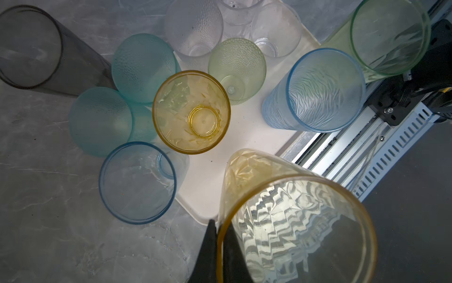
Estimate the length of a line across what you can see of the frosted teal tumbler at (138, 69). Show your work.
Actual size ~ 7.8 cm
Edges: (119, 91), (164, 41)
Size in pixels = sqrt((164 - 119)**2 + (91 - 41)**2) = 67 px
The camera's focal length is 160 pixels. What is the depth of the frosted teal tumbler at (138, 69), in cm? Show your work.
Distance = focal length * actual size / size in pixels = 160 * 7.8 / 67 = 18.6 cm
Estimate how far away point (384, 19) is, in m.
0.18
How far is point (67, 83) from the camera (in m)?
0.19
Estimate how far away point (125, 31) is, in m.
0.31
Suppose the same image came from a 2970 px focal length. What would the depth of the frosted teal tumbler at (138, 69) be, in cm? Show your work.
Distance = focal length * actual size / size in pixels = 2970 * 7.8 / 67 = 345.8 cm
